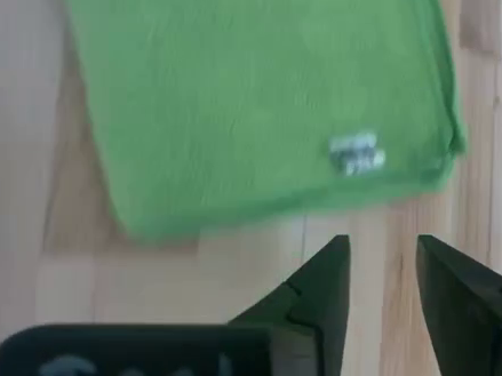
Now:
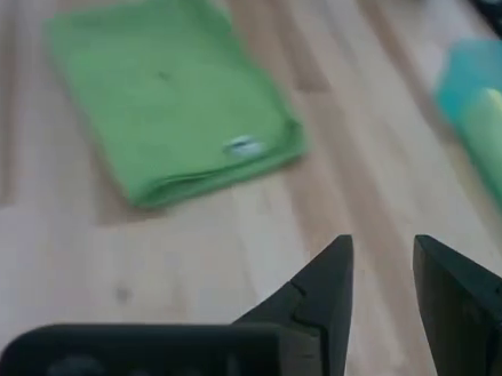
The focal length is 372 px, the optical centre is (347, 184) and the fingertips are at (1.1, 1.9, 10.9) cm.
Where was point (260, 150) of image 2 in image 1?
[382, 167]
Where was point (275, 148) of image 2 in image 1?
[404, 171]
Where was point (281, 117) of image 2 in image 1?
[438, 121]
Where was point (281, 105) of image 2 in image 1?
[450, 100]
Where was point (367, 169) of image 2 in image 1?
[496, 228]
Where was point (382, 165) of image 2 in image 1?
out of view
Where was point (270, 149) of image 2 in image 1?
[397, 171]
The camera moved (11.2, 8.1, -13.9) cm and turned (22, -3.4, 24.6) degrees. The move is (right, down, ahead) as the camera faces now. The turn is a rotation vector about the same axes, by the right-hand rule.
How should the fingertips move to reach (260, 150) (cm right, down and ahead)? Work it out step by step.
Match in image 1: (382, 167)
Lens distortion: small
Without the rotation = (382, 167) rotated by (-22, 3.4, -24.6) degrees = (427, 291)
Shift in x = 427 - 260 = 167 px
Pixels from centre = 427 - 347 = 80 px
Depth = (focal length * move right - pixels from centre * move ahead) / shift = (372 * 11.2 - 80 * (-13.9)) / 167 = (4166.4 - (-1112)) / 167 = 5278.4 / 167 = 31.6 cm
Right of the camera = (x - centre x) * depth / focal length = (260 - 347) * 31.6 / 372 = -7.4 cm
Down from the camera = (y - centre y) * depth / focal length = (150 - 184) * 31.6 / 372 = -2.9 cm
Offset = (right, down, depth) - fingertips = (-7.4, -2.9, 31.6) - (1.1, 1.9, 10.9) = (-8.5, -4.8, 20.7) cm
If I closed now, would that point be between the fingertips? no
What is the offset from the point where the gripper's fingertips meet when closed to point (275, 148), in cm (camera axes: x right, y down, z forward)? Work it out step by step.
Match in image 1: (404, 171)
Lens distortion: small
Without the rotation = (404, 171) rotated by (-22, 3.4, -24.6) degrees = (450, 285)
Shift in x = 450 - 275 = 175 px
Pixels from centre = 450 - 347 = 103 px
Depth = (focal length * move right - pixels from centre * move ahead) / shift = (372 * 11.2 - 103 * (-13.9)) / 175 = (4166.4 - (-1431.7)) / 175 = 5598.1 / 175 = 32.0 cm
Right of the camera = (x - centre x) * depth / focal length = (275 - 347) * 32.0 / 372 = -6.2 cm
Down from the camera = (y - centre y) * depth / focal length = (148 - 184) * 32.0 / 372 = -3.1 cm
Offset = (right, down, depth) - fingertips = (-6.2, -3.1, 32.0) - (1.1, 1.9, 10.9) = (-7.3, -5.0, 21.1) cm
If I closed now, would that point be between the fingertips? no
